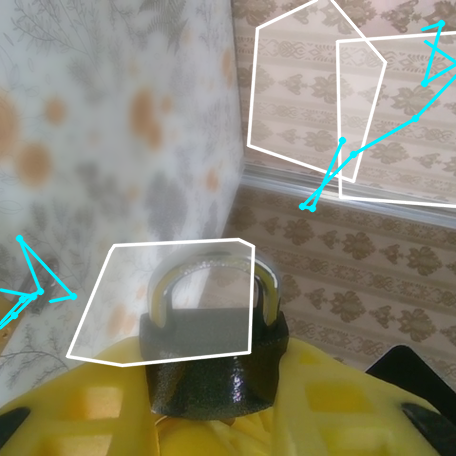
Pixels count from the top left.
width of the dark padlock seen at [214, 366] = 1.3 in
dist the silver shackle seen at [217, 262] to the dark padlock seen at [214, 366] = 0.9 in
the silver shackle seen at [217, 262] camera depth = 3.1 in
